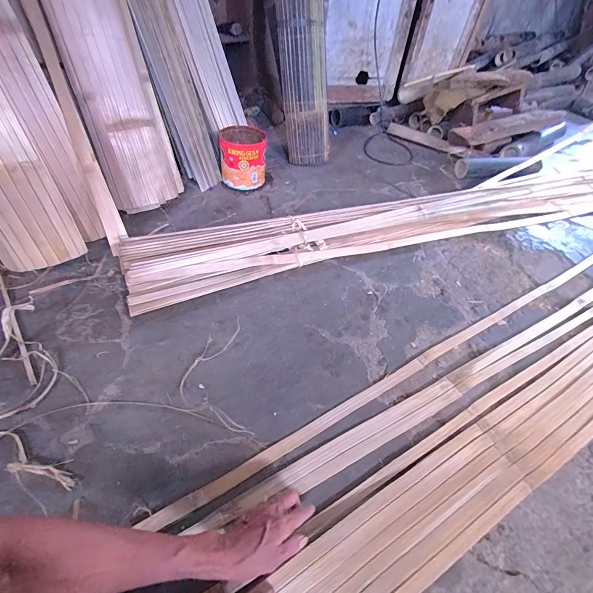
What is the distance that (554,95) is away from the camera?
6.178ft

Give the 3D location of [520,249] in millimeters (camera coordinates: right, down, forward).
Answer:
(716, -151, 1056)

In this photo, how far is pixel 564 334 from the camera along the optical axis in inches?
32.29

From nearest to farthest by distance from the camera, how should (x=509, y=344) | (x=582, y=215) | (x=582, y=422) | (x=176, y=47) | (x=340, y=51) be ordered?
1. (x=582, y=422)
2. (x=509, y=344)
3. (x=176, y=47)
4. (x=582, y=215)
5. (x=340, y=51)

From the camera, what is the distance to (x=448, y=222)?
3.477 ft

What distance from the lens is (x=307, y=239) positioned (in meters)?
0.91

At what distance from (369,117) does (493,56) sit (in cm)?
93.6

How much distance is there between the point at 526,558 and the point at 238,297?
71.2cm

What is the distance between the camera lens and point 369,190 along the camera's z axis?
3.959ft

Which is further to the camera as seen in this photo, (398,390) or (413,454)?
(398,390)

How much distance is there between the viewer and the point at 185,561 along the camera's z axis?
0.39 metres

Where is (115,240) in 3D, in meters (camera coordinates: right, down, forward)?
(-0.483, -0.149, 0.881)

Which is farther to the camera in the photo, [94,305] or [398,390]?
[94,305]

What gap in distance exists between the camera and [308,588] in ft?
1.50

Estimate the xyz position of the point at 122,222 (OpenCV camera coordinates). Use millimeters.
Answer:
(-526, -224, 996)

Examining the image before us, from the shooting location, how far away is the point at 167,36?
0.90 m

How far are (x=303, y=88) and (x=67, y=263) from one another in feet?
3.02

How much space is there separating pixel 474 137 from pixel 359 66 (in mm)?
571

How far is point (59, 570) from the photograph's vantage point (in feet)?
1.06

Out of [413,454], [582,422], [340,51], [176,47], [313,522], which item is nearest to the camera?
[313,522]

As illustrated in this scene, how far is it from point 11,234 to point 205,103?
69.5 cm

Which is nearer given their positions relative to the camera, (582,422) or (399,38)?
(582,422)

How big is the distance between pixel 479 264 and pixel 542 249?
0.859 feet
